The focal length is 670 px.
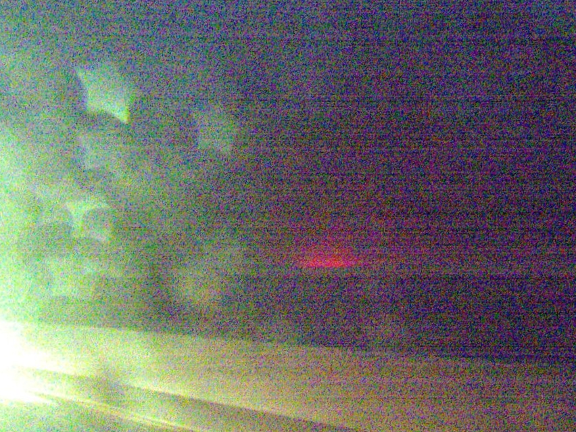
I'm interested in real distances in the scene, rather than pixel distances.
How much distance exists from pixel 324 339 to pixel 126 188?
308cm

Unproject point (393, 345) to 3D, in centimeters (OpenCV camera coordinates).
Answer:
(85, 101, 532)

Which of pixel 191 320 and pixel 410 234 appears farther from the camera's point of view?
pixel 410 234

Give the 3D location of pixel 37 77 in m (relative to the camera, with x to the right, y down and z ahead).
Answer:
(-0.56, -0.30, 1.71)

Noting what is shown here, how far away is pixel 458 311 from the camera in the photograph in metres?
5.89

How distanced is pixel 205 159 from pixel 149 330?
5.73m

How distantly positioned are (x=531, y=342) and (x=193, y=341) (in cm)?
378

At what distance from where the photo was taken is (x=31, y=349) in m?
10.2

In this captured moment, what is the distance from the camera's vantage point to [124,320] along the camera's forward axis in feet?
30.2

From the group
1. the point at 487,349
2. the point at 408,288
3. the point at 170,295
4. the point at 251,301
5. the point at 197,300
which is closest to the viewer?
the point at 487,349

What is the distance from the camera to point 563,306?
5.18 m

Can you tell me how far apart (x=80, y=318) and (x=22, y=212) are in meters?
75.0

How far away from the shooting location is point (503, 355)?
447 centimetres

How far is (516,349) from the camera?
4415 mm

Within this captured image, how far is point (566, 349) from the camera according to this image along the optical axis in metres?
4.16

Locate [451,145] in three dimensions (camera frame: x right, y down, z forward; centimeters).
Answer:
(1026, -430, 4161)

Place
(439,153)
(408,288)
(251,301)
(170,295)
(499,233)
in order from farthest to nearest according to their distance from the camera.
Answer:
(439,153) → (499,233) → (170,295) → (251,301) → (408,288)

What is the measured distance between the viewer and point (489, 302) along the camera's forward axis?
19.0 ft

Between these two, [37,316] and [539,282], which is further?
[37,316]

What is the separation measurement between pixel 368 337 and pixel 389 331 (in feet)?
0.59

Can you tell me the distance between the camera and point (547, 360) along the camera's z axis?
400 centimetres

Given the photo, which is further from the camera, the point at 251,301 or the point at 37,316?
the point at 37,316

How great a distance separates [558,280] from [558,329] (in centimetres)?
94
